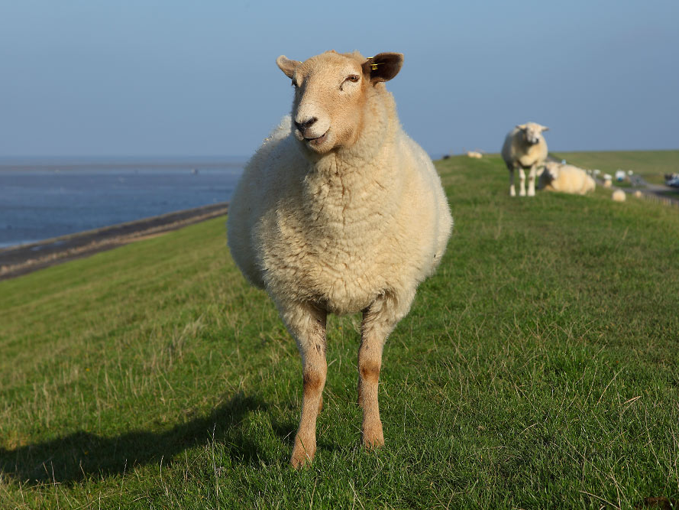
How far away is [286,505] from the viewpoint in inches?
126

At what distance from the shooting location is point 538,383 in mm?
4616

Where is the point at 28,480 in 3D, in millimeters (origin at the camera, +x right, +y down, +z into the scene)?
(-2996, 2171, 5846)

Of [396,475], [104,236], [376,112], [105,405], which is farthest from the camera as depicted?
[104,236]

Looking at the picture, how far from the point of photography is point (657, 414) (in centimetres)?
379

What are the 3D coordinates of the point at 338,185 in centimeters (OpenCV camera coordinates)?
(0, -46, 399)

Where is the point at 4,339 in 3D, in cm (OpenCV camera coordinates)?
(-945, 237, 1714)

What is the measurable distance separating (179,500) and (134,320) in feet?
33.3

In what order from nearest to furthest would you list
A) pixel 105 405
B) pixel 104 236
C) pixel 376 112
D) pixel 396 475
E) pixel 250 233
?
pixel 396 475 < pixel 376 112 < pixel 250 233 < pixel 105 405 < pixel 104 236

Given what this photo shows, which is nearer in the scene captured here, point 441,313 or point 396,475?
point 396,475

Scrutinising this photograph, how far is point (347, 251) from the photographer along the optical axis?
4070 millimetres

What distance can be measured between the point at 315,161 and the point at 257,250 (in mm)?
884

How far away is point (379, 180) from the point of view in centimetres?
414

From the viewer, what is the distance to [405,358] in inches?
225

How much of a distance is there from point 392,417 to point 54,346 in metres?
11.3

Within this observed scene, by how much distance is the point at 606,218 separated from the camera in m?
13.2

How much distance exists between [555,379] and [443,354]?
1132mm

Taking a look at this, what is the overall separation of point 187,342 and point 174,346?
19 centimetres

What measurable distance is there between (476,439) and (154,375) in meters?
5.21

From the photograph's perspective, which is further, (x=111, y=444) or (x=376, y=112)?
(x=111, y=444)

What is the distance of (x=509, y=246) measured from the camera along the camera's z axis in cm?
983

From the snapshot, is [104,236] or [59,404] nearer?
[59,404]

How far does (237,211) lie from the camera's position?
5557 millimetres
